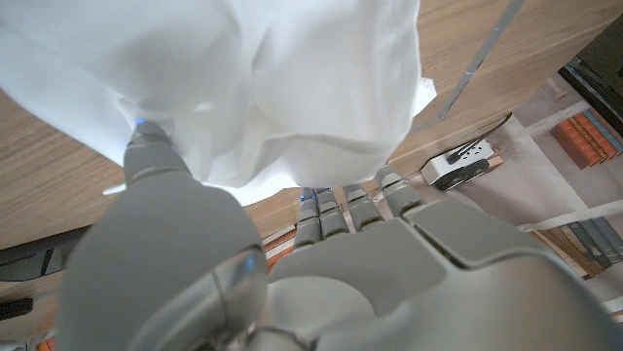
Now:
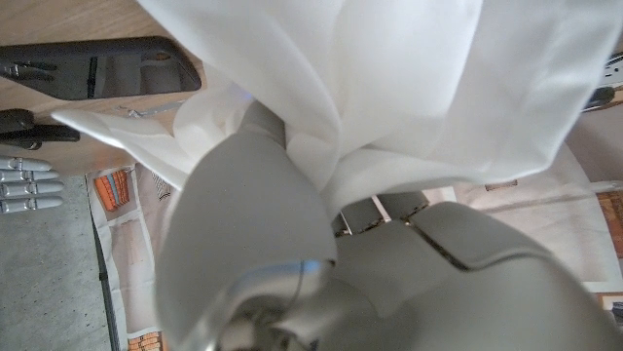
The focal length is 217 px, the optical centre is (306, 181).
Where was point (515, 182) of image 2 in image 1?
hidden
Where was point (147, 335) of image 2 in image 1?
out of view
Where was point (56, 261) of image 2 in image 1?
out of view
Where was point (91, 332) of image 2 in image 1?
out of view
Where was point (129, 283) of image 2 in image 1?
out of view
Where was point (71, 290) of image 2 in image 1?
out of view
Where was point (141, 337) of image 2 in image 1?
out of view
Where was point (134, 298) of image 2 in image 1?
out of view
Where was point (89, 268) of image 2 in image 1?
out of view
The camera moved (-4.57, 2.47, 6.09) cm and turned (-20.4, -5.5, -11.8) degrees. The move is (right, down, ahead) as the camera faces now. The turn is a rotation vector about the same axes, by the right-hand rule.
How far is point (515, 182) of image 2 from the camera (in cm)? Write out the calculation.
Same point in image 1: hidden, so can't triangulate
Depth: about 41.7 cm
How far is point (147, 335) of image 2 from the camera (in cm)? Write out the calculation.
Same point in image 1: out of view, so can't triangulate
Depth: about 68.7 cm
